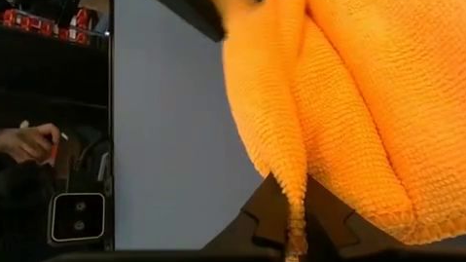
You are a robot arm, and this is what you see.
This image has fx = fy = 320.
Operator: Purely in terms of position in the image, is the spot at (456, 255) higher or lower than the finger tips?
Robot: lower
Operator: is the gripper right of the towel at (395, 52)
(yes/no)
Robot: no
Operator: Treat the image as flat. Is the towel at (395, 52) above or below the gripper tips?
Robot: above
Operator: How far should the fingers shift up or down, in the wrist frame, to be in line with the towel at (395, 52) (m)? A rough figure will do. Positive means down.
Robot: -0.04
